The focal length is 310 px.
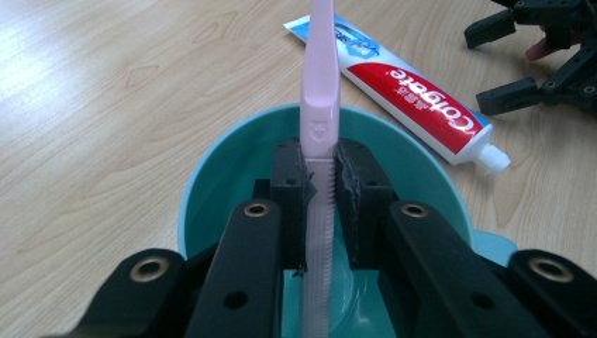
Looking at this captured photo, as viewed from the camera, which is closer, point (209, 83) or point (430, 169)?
point (430, 169)

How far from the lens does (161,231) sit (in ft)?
0.587

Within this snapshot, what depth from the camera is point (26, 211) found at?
0.174 metres

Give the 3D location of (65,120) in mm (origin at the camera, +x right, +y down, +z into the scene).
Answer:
(-158, -33, 206)

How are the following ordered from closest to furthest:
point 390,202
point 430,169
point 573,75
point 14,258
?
point 390,202, point 430,169, point 14,258, point 573,75

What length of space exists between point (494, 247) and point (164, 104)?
0.217m

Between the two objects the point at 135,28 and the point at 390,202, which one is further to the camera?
the point at 135,28

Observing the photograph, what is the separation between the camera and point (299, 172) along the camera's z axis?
0.089m

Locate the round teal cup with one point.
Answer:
[211,183]

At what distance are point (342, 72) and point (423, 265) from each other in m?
0.219

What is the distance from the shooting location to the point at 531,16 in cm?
26.7

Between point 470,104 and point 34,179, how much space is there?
1.090 ft

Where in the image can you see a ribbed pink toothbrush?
(318, 141)

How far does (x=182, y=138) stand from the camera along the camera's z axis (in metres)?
0.211

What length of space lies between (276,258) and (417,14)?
0.353 metres

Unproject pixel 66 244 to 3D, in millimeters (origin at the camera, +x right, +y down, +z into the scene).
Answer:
(-128, 42, 169)

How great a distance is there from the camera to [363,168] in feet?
0.293

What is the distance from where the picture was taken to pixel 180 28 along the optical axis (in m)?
0.267

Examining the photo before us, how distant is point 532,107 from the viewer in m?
0.275
